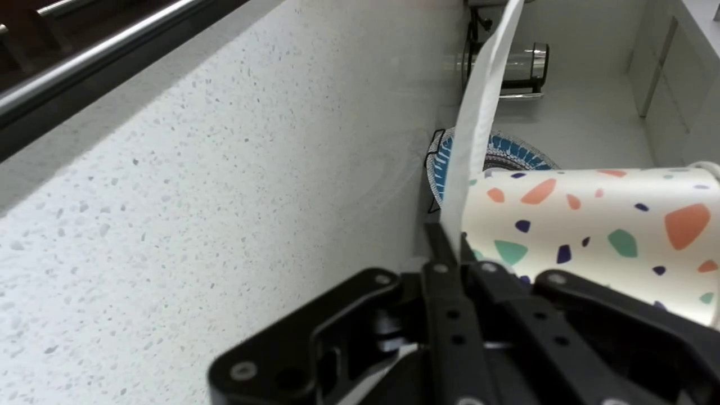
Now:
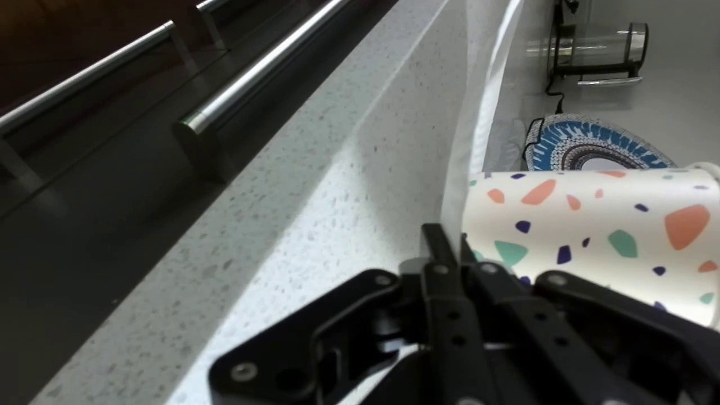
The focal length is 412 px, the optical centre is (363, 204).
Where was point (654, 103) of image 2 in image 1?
[555, 117]
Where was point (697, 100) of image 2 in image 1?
[591, 115]
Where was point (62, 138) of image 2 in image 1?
out of view
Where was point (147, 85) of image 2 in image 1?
out of view
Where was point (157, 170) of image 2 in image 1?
out of view
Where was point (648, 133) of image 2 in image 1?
[548, 145]
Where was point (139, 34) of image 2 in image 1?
out of view
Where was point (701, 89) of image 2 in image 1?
[595, 106]
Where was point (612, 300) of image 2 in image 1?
on the gripper
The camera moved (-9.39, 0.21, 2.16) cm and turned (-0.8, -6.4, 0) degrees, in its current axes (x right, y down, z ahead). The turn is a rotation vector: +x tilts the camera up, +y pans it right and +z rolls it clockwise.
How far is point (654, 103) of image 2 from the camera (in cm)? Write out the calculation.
Same point in image 1: (555, 117)
Lens distortion: small
Corrected for the turn = (555, 117) rotated by (0.8, 6.4, 0) degrees = (615, 105)
Shift in x = 615 - 654 = -39 px
Pixels from centre = 615 - 363 = 252 px
Depth = (focal length * move right - pixels from centre * move ahead) / shift = (412 * (-9.39) - 252 * 2.16) / (-39) = (-3868.68 - 544.32) / (-39) = -4413 / (-39) = 113.2 cm
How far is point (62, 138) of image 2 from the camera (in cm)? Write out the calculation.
Same point in image 1: out of view, so can't triangulate
Depth by eye ≈ 28.5 cm
